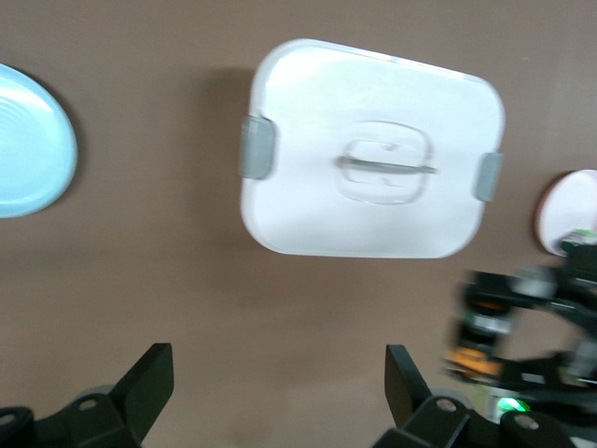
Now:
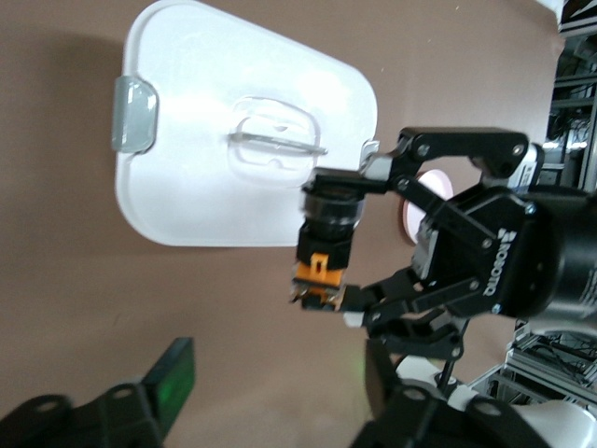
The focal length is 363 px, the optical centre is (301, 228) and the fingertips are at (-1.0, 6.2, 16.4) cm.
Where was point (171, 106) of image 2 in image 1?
[288, 138]
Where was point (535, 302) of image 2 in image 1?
out of view
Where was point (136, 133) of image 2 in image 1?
[258, 163]
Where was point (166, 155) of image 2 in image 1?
[282, 180]
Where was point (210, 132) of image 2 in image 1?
[321, 157]
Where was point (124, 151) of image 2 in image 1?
[248, 177]
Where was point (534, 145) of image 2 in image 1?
out of view
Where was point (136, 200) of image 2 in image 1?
[257, 217]
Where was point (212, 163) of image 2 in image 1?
[321, 184]
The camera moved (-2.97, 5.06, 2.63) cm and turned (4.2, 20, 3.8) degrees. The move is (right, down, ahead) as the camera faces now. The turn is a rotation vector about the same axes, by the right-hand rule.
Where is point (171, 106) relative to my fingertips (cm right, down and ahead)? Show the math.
In image 1: (288, 138)
Lens distortion: small
Corrected for the turn = (288, 138) rotated by (-4.2, -20, -3.8) degrees = (150, 166)
Shift in y = 166 - 106 = 60 px
Pixels from centre = 166 - 228 = -62 px
Depth = (focal length · move down - pixels from centre · move ahead) / shift = (363 · 5.06 - (-62) · 2.63) / 60 = (1836.78 - (-163.06)) / 60 = 1999.84 / 60 = 33.3 cm
Right of the camera ≈ -12.1 cm
Down from the camera ≈ -11.2 cm
From the fingertips = (right, down, depth) - fingertips = (-12.1, -11.2, 33.3) - (-1.0, 6.2, 16.4) = (-11.1, -17.4, 16.9) cm
Is that point where the fingertips would close? no
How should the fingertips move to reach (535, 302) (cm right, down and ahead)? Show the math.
In image 1: out of view, so can't triangulate
Depth by eye ≈ 19.2 cm
Right of the camera ≈ 12.6 cm
Down from the camera ≈ 4.0 cm
From the fingertips = (right, down, depth) - fingertips = (12.6, 4.0, 19.2) - (-1.0, 6.2, 16.4) = (13.6, -2.2, 2.8) cm
Is that point where the fingertips would close? no
